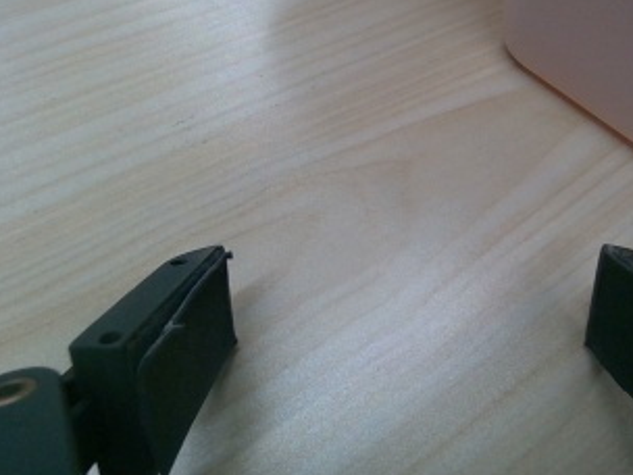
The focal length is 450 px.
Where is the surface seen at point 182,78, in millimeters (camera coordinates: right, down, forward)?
(-42, -50, 148)

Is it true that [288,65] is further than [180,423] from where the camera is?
Yes

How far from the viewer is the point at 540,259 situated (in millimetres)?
107

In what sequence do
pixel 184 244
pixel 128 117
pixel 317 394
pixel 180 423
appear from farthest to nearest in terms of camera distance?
pixel 128 117 → pixel 184 244 → pixel 317 394 → pixel 180 423

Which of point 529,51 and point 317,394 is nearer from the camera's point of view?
point 317,394

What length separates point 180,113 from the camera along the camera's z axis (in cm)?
14.0

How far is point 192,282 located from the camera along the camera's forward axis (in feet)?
0.262

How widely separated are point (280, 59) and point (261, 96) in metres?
0.017

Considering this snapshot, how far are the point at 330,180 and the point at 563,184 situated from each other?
6.4 centimetres

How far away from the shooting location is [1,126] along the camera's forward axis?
0.143 m

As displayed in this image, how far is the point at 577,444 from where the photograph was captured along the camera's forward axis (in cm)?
8.7

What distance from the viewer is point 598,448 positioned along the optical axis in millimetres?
86

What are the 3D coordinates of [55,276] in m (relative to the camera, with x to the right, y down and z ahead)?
(-0.063, 0.009, 0.117)

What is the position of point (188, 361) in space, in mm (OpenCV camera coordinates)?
(-20, 20, 75)

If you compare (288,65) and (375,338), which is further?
(288,65)

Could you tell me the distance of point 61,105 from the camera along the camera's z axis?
14.6 centimetres

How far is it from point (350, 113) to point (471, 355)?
0.078 metres

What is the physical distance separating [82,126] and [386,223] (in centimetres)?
9.4

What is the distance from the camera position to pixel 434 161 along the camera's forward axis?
0.124 meters

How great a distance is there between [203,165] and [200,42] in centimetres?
5.2

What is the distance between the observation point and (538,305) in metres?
0.102

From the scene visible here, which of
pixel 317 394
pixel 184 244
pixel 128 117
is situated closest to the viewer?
pixel 317 394

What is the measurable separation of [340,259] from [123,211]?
5.9cm
